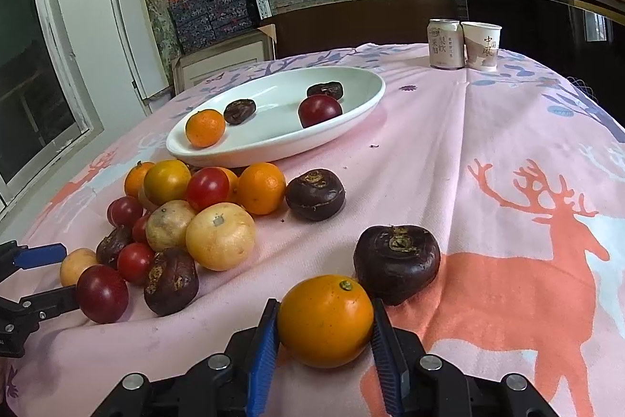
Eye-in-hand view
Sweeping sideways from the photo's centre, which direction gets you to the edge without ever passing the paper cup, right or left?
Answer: left
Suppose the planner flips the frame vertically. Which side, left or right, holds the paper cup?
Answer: right
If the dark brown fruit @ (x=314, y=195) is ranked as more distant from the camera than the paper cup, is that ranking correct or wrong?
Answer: wrong
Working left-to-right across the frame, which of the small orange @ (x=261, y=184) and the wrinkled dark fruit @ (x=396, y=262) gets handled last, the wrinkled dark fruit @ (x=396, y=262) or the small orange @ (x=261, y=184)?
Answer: the wrinkled dark fruit
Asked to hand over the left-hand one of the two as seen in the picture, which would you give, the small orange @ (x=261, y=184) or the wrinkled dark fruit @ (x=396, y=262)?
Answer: the small orange
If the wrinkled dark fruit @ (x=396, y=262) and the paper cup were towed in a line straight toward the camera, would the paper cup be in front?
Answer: no
